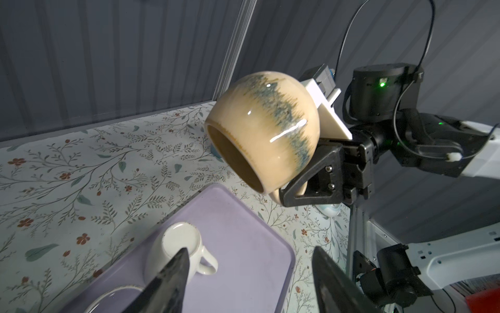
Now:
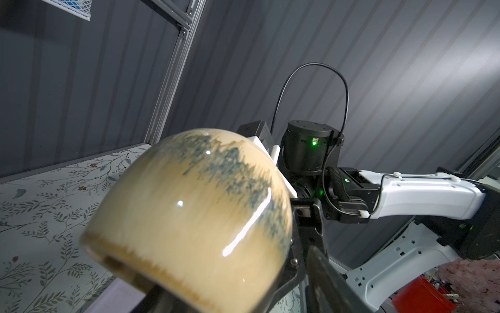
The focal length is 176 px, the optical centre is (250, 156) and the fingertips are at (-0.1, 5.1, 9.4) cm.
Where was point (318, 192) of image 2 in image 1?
[395, 141]
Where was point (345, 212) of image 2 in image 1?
[425, 155]
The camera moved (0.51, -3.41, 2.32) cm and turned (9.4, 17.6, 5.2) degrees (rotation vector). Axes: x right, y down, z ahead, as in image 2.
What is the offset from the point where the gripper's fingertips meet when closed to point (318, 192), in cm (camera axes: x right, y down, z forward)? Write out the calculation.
Match in image 1: (395, 141)
Lens distortion: small, but non-square pixels can throw off triangulation
Estimated depth ~ 24.8 cm
Right of the camera ~ 9.6 cm
Down from the camera ~ 4.7 cm
Offset = (right, down, depth) - fingertips = (9.6, 4.7, 24.8) - (-0.1, 5.1, 9.4) = (9.7, -0.4, 15.4) cm
If I closed now, would that point be between the fingertips? no
